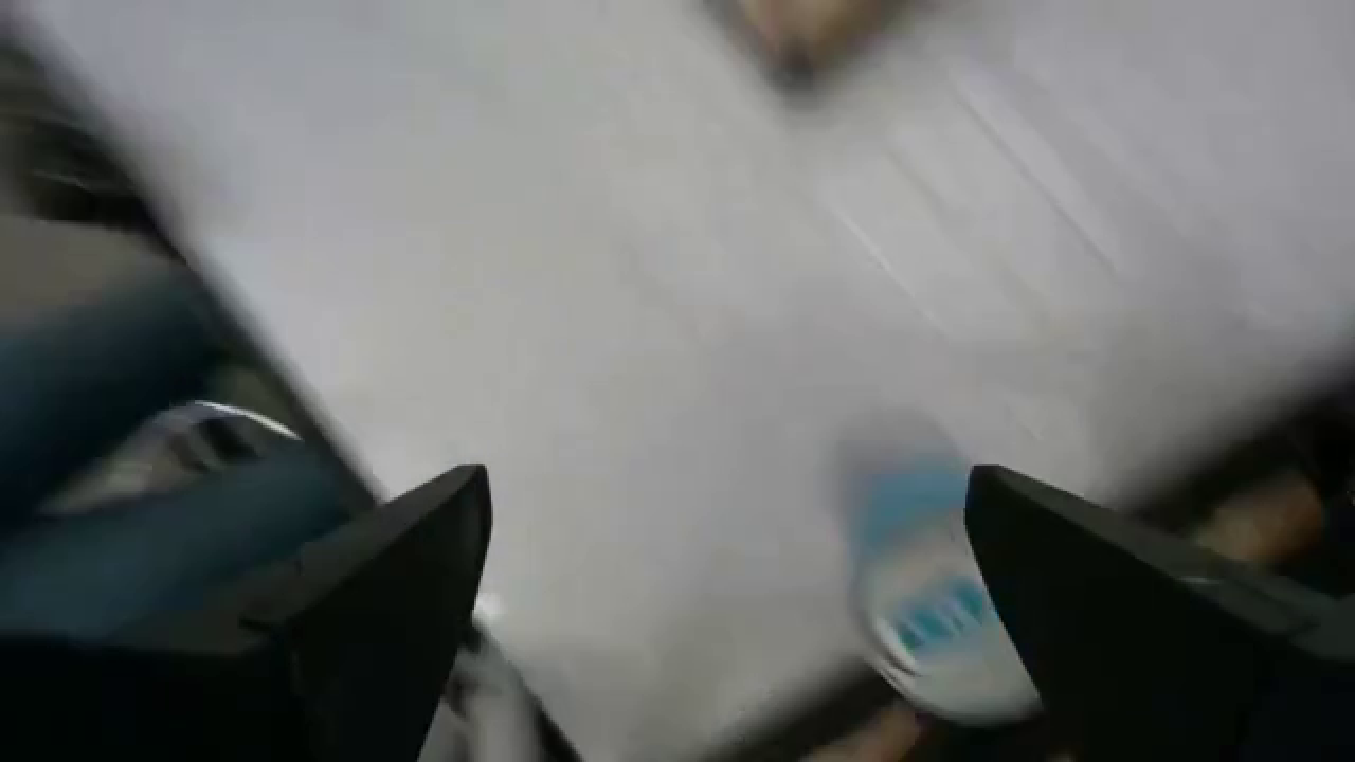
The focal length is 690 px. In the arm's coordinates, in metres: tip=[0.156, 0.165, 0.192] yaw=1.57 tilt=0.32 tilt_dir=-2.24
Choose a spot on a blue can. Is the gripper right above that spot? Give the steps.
Blue can: pixel (932, 583)
Where the gripper would land: (811, 354)
Offset right in the picture ≈ 0.039 m
Offset up in the picture ≈ -0.041 m
Picture right, in the arm's axes = (cos(yaw), sin(yaw)) = (cos(1.57), sin(1.57)) = (0.001, 1.000)
Picture up, in the arm's axes = (-sin(yaw), cos(yaw)) = (-1.000, 0.001)
Move = offset right · picture right + offset up · picture up = 0.039 · (0.001, 1.000) + (-0.041) · (-1.000, 0.001) = (0.041, 0.039) m
New position = tip + move = (0.156, 0.165) + (0.041, 0.039) = (0.197, 0.204) m
Length of the move = √(0.041² + 0.039²) = 0.057 m
Lined up (within 0.02 m)? 0.057 ≥ 0.02, so no
